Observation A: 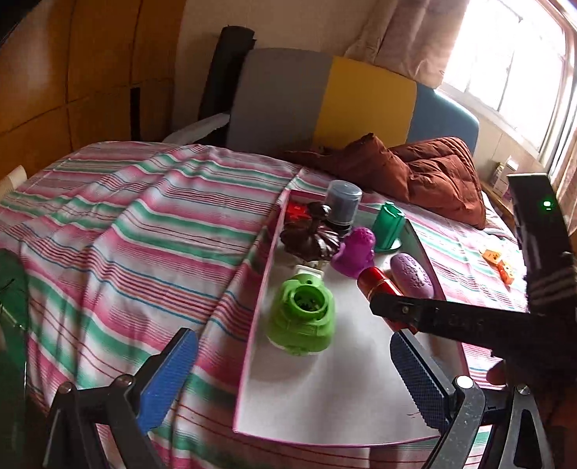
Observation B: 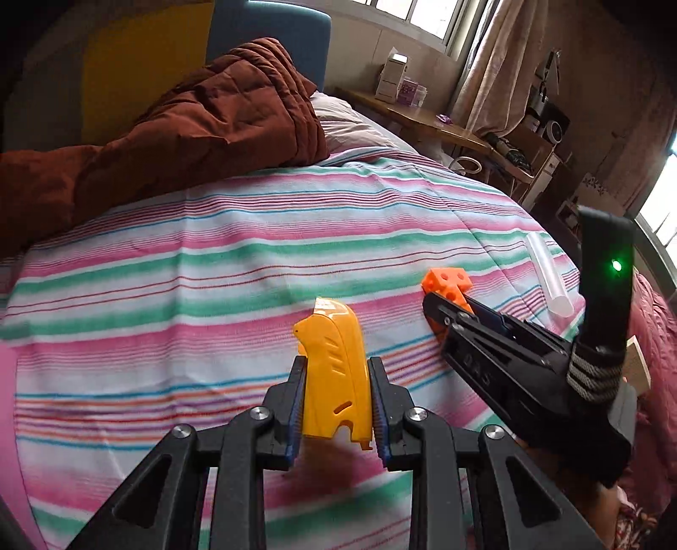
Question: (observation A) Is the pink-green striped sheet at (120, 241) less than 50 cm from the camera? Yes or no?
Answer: yes

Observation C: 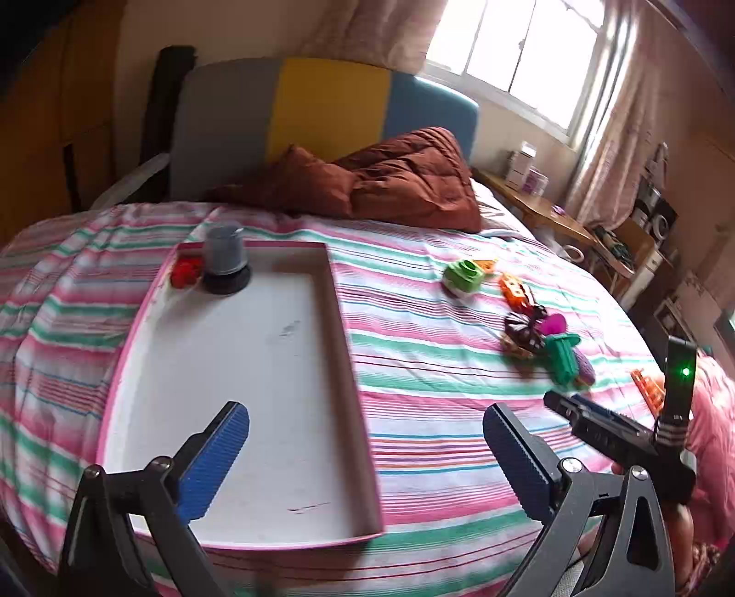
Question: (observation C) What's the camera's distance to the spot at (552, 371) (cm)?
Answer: about 31.4 cm

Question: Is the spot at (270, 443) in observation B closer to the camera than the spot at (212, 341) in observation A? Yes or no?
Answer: yes

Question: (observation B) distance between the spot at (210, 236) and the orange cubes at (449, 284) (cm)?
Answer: about 19.9 cm

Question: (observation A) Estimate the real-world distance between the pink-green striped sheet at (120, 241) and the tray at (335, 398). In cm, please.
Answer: about 28.8 cm

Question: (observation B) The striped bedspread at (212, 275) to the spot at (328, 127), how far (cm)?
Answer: about 35.9 cm

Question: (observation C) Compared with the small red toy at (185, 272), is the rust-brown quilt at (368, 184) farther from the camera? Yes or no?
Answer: yes

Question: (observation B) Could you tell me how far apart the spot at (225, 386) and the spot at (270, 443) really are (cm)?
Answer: about 7.4 cm

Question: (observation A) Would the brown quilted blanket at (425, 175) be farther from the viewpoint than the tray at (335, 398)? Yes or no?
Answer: yes

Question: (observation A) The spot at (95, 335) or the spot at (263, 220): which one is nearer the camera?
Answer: the spot at (95, 335)

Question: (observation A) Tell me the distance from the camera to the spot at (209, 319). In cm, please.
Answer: about 17.7 cm

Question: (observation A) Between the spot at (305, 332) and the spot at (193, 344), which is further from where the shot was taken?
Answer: the spot at (305, 332)

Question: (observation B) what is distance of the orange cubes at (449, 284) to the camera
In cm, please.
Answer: about 19.7 cm

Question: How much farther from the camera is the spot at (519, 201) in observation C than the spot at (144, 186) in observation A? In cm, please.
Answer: 57.0 cm

